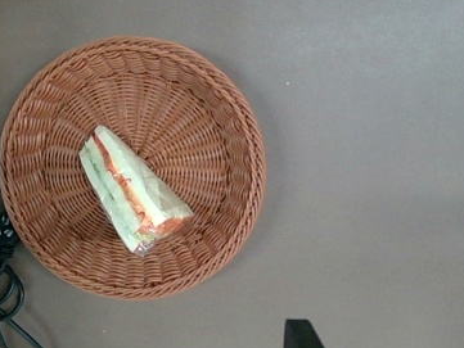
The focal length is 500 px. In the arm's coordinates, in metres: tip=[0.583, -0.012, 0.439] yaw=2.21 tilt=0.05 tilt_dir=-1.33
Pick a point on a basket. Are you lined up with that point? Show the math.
Basket: at (176, 109)
Spot straight below the gripper: (181, 158)
Offset right in the picture ≈ -0.004 m
Offset up in the picture ≈ 0.057 m
Picture right, in the arm's axes = (cos(yaw), sin(yaw)) = (cos(2.21), sin(2.21)) = (-0.597, 0.803)
Picture up, in the arm's axes = (-sin(yaw), cos(yaw)) = (-0.803, -0.597)
Move = offset right × picture right + offset up × picture up = -0.004 × (-0.597, 0.803) + 0.057 × (-0.803, -0.597) = (-0.043, -0.037) m
Goal = tip + move = (0.583, -0.012) + (-0.043, -0.037) = (0.540, -0.049) m
Length of the move = √((-0.043)² + (-0.037)²) = 0.057 m
Lined up (within 0.02 m)? 0.057 ≥ 0.02, so no
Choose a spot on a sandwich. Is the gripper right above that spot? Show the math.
Sandwich: at (144, 211)
Spot straight below the gripper: (181, 158)
Offset right in the picture ≈ -0.033 m
Offset up in the picture ≈ -0.039 m
Picture right, in the arm's axes = (cos(yaw), sin(yaw)) = (cos(2.21), sin(2.21)) = (-0.597, 0.803)
Picture up, in the arm's axes = (-sin(yaw), cos(yaw)) = (-0.803, -0.597)
Move = offset right × picture right + offset up × picture up = -0.033 × (-0.597, 0.803) + (-0.039) × (-0.803, -0.597) = (0.051, -0.003) m
Goal = tip + move = (0.583, -0.012) + (0.051, -0.003) = (0.634, -0.015) m
Length of the move = √(0.051² + (-0.003)²) = 0.051 m
Lined up (within 0.02 m)? 0.051 ≥ 0.02, so no
